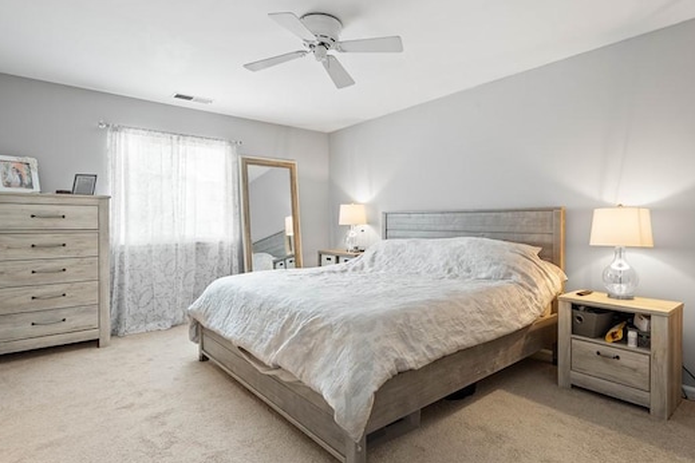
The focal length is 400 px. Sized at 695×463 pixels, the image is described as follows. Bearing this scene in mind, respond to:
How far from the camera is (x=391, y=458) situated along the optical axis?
6.53ft

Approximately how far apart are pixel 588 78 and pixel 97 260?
4.55 m

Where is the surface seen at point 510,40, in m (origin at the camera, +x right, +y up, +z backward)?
(1.21, 1.41, -2.84)

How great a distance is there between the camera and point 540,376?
9.70ft

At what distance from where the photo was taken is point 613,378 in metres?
2.49

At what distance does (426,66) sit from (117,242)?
356cm

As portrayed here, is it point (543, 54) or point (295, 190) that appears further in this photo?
point (295, 190)

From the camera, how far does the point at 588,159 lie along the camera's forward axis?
10.0ft

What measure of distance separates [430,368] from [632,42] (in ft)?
9.06

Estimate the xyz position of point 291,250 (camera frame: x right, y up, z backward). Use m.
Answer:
(-0.75, -0.26, -5.44)

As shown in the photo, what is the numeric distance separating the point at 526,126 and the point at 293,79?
7.15 ft

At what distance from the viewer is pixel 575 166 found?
3145 mm

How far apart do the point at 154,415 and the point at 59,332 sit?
1783 mm

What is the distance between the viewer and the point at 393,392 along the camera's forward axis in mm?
1934

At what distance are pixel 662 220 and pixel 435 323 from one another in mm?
1871

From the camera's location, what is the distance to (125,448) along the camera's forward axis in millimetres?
2150

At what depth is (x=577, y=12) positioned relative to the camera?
2431 mm

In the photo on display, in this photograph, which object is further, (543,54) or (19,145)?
(19,145)

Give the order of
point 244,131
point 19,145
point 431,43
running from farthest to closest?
point 244,131 > point 19,145 > point 431,43

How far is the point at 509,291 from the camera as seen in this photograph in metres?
2.73

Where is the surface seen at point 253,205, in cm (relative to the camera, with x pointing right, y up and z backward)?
(-120, 34, -514)

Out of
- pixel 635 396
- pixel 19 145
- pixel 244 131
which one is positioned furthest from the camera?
pixel 244 131
